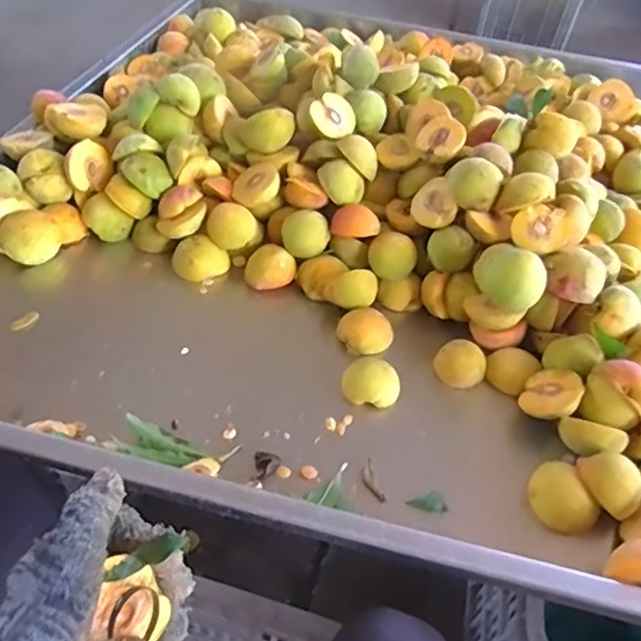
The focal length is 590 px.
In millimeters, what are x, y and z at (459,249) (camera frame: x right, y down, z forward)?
(155, -79, 664)

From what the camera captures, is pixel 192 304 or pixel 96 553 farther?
pixel 192 304

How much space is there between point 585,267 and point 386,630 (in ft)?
1.31

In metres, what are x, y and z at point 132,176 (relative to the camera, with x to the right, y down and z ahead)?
(-0.232, -0.177, 0.730)

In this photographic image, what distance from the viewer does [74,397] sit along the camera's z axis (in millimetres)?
571

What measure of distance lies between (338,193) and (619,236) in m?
0.35

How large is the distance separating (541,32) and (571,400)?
2.26 metres

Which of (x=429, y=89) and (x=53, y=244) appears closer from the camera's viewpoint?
(x=53, y=244)

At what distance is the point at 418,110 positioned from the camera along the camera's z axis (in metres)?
0.76

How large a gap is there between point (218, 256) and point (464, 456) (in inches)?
14.38

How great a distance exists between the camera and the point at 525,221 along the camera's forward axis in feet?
2.11

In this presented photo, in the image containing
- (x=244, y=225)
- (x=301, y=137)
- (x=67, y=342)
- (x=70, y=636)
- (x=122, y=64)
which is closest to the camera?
(x=70, y=636)

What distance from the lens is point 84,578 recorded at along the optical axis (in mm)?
304

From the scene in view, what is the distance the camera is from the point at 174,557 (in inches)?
13.26

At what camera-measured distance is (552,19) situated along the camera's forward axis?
2330 mm

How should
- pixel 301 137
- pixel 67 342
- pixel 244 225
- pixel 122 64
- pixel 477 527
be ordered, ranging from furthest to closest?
pixel 122 64 → pixel 301 137 → pixel 244 225 → pixel 67 342 → pixel 477 527

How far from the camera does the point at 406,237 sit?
691mm

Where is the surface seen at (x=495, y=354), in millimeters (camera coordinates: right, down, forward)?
(189, 37, 641)

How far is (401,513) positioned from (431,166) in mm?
413

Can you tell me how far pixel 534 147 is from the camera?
706 millimetres

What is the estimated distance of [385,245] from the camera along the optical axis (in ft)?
2.28

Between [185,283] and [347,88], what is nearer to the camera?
[185,283]

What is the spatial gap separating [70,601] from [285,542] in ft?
2.04
